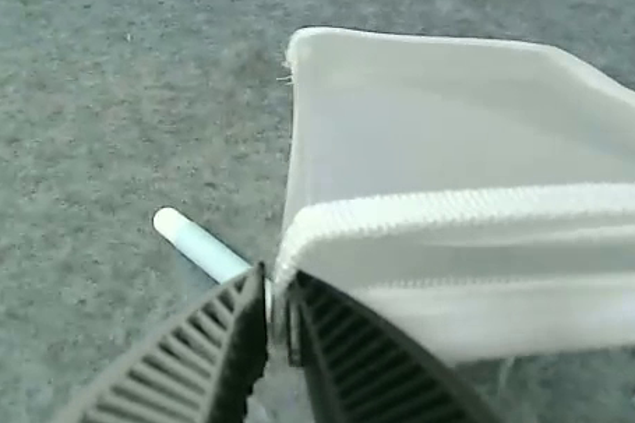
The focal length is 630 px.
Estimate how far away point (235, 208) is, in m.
0.270
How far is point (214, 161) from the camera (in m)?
0.287
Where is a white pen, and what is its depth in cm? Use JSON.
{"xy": [200, 247], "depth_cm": 25.0}
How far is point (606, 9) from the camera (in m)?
0.353
